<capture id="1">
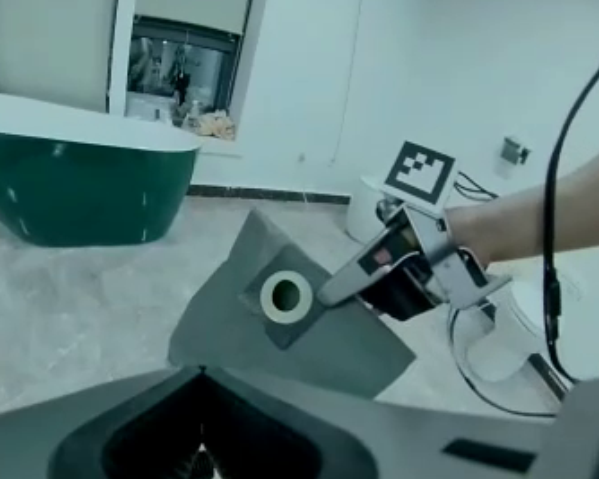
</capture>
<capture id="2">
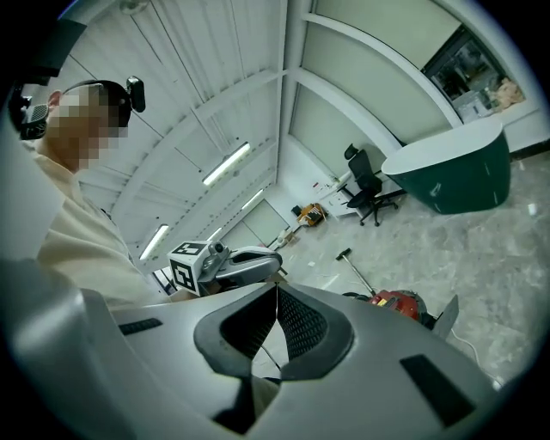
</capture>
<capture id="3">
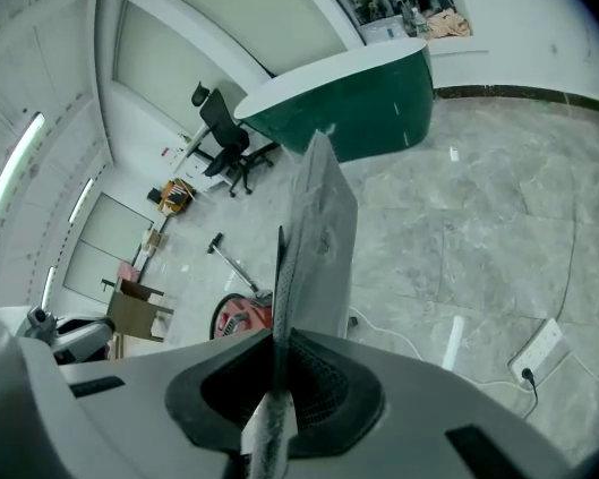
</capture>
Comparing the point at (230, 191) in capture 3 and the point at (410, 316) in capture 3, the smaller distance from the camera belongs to the point at (410, 316) in capture 3.
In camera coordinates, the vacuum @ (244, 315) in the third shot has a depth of 0.42 metres.
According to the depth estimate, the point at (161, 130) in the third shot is 1.95 metres from the camera.
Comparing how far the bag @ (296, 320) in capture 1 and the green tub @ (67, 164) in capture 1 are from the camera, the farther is the green tub.
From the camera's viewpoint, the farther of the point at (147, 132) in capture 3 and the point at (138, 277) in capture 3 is the point at (138, 277) in capture 3.
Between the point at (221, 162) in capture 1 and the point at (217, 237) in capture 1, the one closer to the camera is the point at (217, 237) in capture 1.
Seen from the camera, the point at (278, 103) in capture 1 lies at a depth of 1.84 metres.
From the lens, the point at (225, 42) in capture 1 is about 1.56 metres away.
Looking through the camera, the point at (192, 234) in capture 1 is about 1.46 metres away.
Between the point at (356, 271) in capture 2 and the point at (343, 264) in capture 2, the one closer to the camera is the point at (356, 271) in capture 2.
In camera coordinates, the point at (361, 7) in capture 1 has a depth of 1.74 metres.
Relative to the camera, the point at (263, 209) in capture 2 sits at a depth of 4.93 metres.
